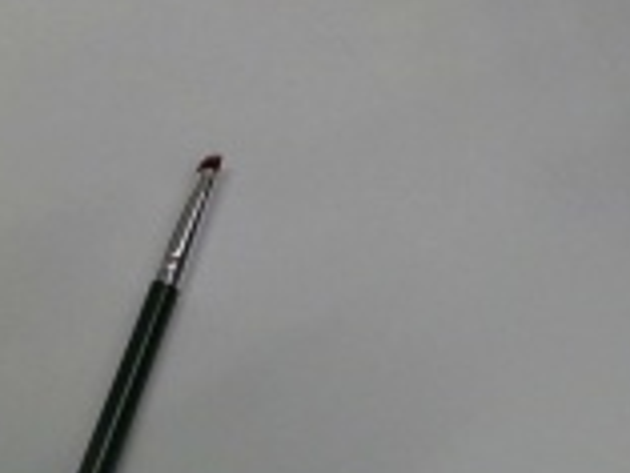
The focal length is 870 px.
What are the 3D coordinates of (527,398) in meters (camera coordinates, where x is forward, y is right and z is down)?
(0.221, 0.050, 0.039)

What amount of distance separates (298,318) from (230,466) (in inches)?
1.73

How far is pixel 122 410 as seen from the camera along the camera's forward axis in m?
0.197

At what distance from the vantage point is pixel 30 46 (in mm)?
277

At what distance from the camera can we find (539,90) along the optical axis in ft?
0.975

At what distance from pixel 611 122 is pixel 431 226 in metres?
0.081

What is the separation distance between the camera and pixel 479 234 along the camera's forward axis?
0.828 feet

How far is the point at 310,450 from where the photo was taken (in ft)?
0.667

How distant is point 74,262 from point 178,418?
0.173ft

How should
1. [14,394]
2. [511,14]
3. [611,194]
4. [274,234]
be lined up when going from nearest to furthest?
[14,394]
[274,234]
[611,194]
[511,14]

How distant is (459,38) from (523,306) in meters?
0.113

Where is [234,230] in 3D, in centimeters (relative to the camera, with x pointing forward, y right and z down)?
(24.1, -2.3, -0.2)

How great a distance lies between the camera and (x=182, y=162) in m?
0.254

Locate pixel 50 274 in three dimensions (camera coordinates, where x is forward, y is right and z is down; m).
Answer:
(0.222, -0.069, 0.010)

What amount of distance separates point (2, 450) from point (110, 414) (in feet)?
0.083

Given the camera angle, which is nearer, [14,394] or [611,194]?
[14,394]

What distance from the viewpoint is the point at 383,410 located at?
0.213m

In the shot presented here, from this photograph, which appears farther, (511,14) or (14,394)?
(511,14)

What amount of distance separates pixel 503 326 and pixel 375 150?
6.7cm

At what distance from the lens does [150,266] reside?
0.229 m

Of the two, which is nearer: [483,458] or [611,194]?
[483,458]

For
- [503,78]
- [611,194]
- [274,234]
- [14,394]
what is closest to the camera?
[14,394]

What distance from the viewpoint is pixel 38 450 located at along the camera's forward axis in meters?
0.192
